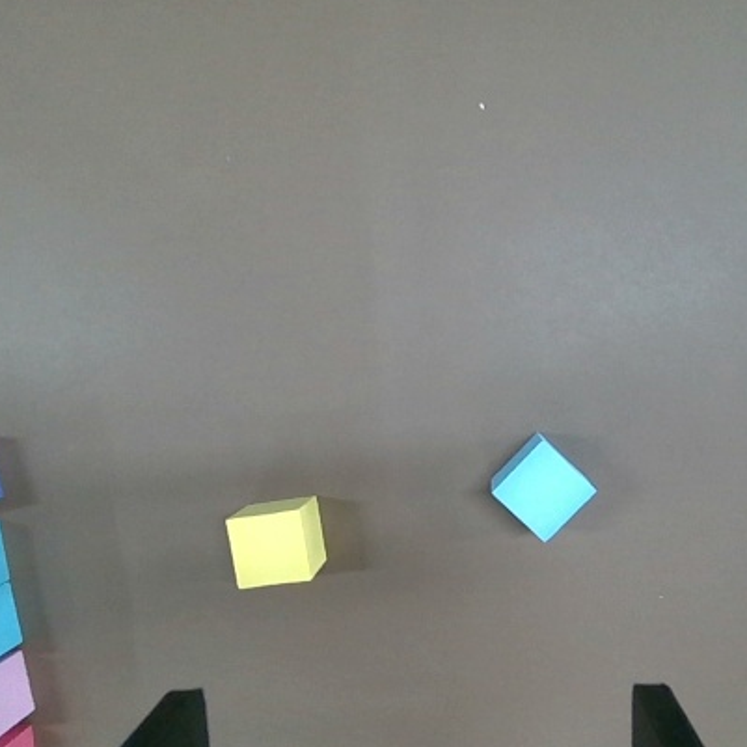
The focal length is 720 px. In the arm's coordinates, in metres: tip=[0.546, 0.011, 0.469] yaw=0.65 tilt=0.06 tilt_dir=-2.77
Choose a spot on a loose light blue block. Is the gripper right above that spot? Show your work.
Loose light blue block: at (541, 487)
Spot straight below the gripper: (482, 451)
Offset right in the image ≈ 0.049 m
Offset up in the image ≈ -0.023 m
Image right, in the arm's axes = (cos(yaw), sin(yaw)) = (cos(0.65), sin(0.65)) = (0.796, 0.605)
Image up, in the arm's axes = (-sin(yaw), cos(yaw)) = (-0.605, 0.796)
Move = offset right · image right + offset up · image up = 0.049 · (0.796, 0.605) + (-0.023) · (-0.605, 0.796) = (0.053, 0.011) m
New position = tip + move = (0.546, 0.011) + (0.053, 0.011) = (0.599, 0.022) m
Length of the move = √(0.053² + 0.011²) = 0.054 m
Lined up (within 0.02 m)? 0.054 ≥ 0.02, so no
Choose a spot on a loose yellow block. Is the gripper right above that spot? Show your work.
Loose yellow block: at (276, 539)
Spot straight below the gripper: (482, 451)
Offset right in the image ≈ -0.166 m
Offset up in the image ≈ -0.063 m
Image right, in the arm's axes = (cos(yaw), sin(yaw)) = (cos(0.65), sin(0.65)) = (0.796, 0.605)
Image up, in the arm's axes = (-sin(yaw), cos(yaw)) = (-0.605, 0.796)
Move = offset right · image right + offset up · image up = -0.166 · (0.796, 0.605) + (-0.063) · (-0.605, 0.796) = (-0.094, -0.151) m
New position = tip + move = (0.546, 0.011) + (-0.094, -0.151) = (0.452, -0.140) m
Length of the move = √((-0.094)² + (-0.151)²) = 0.178 m
Lined up (within 0.02 m)? 0.178 ≥ 0.02, so no
